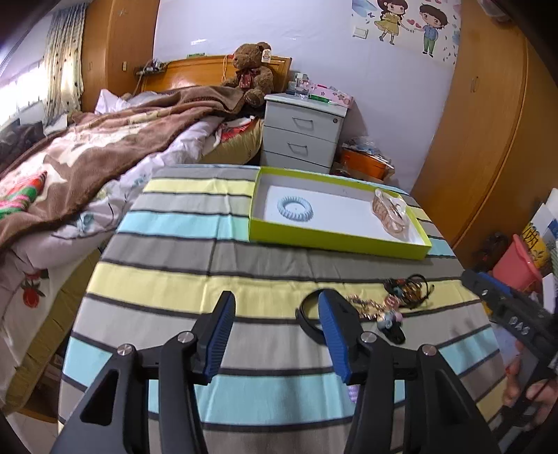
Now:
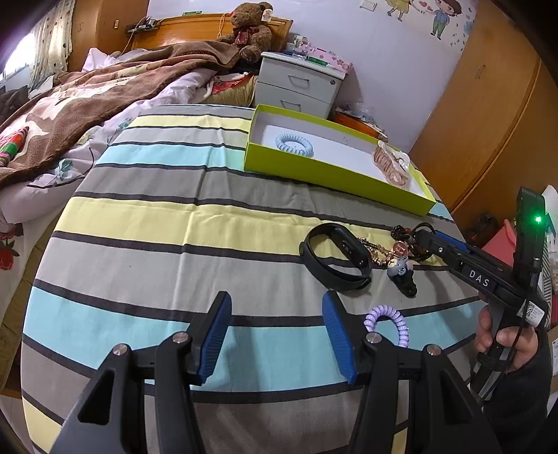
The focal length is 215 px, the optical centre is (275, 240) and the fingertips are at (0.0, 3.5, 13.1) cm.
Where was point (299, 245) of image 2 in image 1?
[295, 311]
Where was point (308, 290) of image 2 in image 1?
[302, 348]
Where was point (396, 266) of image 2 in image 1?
[384, 320]
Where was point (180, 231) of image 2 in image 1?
[196, 301]
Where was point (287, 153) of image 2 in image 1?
[285, 224]
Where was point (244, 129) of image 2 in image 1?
[248, 194]
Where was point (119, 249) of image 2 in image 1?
[148, 313]
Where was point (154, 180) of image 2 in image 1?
[172, 251]
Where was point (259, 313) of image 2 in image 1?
[261, 367]
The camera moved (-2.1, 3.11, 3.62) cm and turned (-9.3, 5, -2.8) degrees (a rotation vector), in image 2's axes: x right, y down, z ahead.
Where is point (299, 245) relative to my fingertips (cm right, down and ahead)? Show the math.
Same point in image 1: (295, 311)
Lens distortion: too large to triangulate
Estimated depth ≈ 17.6 cm
Right of the camera = (x − centre x) × depth / focal length = (299 − 275) × 17.6 / 215 = 2.0 cm
Down from the camera = (y − centre y) × depth / focal length = (245 − 240) × 17.6 / 215 = 0.4 cm
From the fingertips = (right, down, depth) − fingertips = (2.0, 0.4, 17.6) − (0.0, 3.5, 13.1) = (2.0, -3.1, 4.5) cm
Is that point where the fingertips would close? no
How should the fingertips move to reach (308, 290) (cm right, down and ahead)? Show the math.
Same point in image 1: (302, 348)
Lens distortion: small
Corrected for the turn = (302, 348) rotated by (9.3, -5, 2.8) degrees = (278, 307)
Shift in x = 278 − 308 = -30 px
Pixels from centre = 278 − 275 = 3 px
Depth = (focal length × move right − pixels from centre × move ahead) / shift = (215 × (-2.1) − 3 × 3.62) / (-30) = (-451.5 − 10.86) / (-30) = -462.36 / (-30) = 15.4 cm
Right of the camera = (x − centre x) × depth / focal length = (308 − 275) × 15.4 / 215 = 2.4 cm
Down from the camera = (y − centre y) × depth / focal length = (290 − 240) × 15.4 / 215 = 3.6 cm
From the fingertips = (right, down, depth) − fingertips = (2.4, 3.6, 15.4) − (0.0, 3.5, 13.1) = (2.4, 0.1, 2.3) cm
Is that point where the fingertips would close? no
